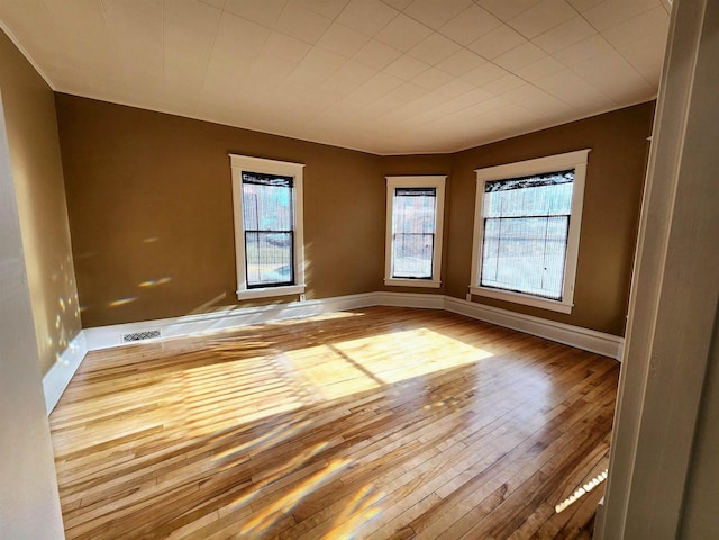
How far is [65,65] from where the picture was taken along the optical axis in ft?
8.16

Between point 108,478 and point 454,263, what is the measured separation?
4652 mm

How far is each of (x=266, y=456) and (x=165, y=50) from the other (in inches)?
116

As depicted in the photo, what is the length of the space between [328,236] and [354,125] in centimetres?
169

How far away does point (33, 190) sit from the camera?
2.32 m

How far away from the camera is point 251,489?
1547mm

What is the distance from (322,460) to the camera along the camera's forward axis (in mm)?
1742

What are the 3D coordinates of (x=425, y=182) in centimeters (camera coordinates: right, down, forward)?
(110, -145, 499)

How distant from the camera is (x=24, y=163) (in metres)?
2.22

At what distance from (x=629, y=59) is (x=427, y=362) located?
2988 mm

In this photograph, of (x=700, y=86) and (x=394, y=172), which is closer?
(x=700, y=86)

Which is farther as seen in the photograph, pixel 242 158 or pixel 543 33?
pixel 242 158

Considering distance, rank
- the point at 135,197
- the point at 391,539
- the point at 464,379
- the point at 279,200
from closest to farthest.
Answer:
the point at 391,539, the point at 464,379, the point at 135,197, the point at 279,200

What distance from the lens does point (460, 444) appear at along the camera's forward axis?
74.1 inches

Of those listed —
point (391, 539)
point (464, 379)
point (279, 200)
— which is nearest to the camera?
point (391, 539)

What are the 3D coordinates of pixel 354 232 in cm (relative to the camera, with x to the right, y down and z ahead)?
(-9, -63, 503)

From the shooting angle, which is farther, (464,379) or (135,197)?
(135,197)

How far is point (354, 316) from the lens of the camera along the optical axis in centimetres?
468

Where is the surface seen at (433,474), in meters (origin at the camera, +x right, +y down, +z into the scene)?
(0.41, 1.13, 1.66)

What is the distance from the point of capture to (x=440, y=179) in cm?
493

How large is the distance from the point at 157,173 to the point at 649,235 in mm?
4184

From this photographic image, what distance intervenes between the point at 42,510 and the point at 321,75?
9.77 ft

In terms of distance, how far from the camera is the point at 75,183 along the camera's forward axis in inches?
120
